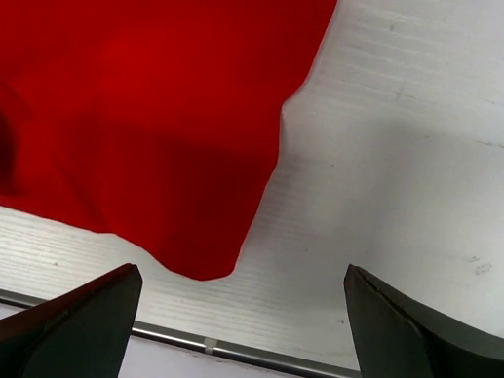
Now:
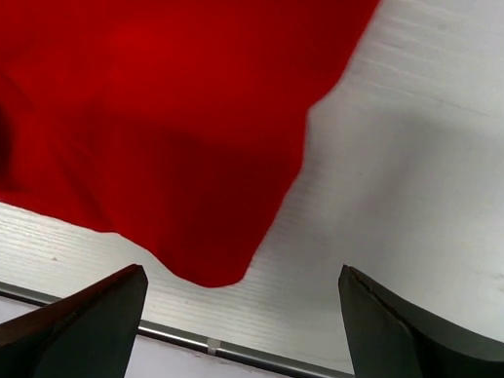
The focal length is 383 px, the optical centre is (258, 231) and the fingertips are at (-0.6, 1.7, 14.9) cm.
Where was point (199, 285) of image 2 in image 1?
[192, 280]
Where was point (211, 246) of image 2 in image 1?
[203, 241]
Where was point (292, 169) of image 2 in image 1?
[270, 163]
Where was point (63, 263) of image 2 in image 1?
[64, 268]
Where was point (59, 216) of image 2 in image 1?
[60, 219]
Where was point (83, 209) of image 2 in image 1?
[81, 212]
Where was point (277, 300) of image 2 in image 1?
[269, 295]
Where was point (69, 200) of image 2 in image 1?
[68, 203]
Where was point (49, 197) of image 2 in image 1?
[49, 200]
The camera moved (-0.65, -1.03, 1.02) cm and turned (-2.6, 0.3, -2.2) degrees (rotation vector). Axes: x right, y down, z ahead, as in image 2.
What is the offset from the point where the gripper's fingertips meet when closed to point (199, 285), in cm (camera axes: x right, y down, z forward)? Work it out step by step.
Same point in image 1: (192, 280)
Lens distortion: small
With the camera's turn undone = (192, 280) rotated by (2.6, -0.3, 2.2) degrees = (189, 260)
Disparity in y = 260 - 285 = -25 px
Pixels from centre = 260 - 231 = 29 px
Depth = (focal length * move down - pixels from centre * move ahead) / disparity = (383 * (-1.03) - 29 * 1.02) / (-25) = (-394.49 - 29.58) / (-25) = -424.07 / (-25) = 17.0 cm
Right of the camera = (x - centre x) * depth / focal length = (199 - 258) * 17.0 / 383 = -2.6 cm
Down from the camera = (y - centre y) * depth / focal length = (285 - 231) * 17.0 / 383 = 2.4 cm
From the fingertips = (right, down, depth) - fingertips = (-2.6, 2.4, 17.0) - (-0.6, 1.7, 14.9) = (-2.0, 0.7, 2.1) cm
Between the fingers? no
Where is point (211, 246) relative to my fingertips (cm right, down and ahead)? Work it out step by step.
Same point in image 1: (203, 241)
Lens distortion: small
With the camera's turn undone = (203, 241) rotated by (2.6, -0.3, 2.2) degrees = (201, 221)
Disparity in y = 221 - 246 = -25 px
Pixels from centre = 221 - 231 = -10 px
Depth = (focal length * move down - pixels from centre * move ahead) / disparity = (383 * (-1.03) - (-10) * 1.02) / (-25) = (-394.49 - (-10.2)) / (-25) = -384.29 / (-25) = 15.4 cm
Right of the camera = (x - centre x) * depth / focal length = (211 - 258) * 15.4 / 383 = -1.9 cm
Down from the camera = (y - centre y) * depth / focal length = (246 - 231) * 15.4 / 383 = 0.6 cm
From the fingertips = (right, down, depth) - fingertips = (-1.9, 0.6, 15.4) - (-0.6, 1.7, 14.9) = (-1.3, -1.1, 0.5) cm
Between the fingers? maybe
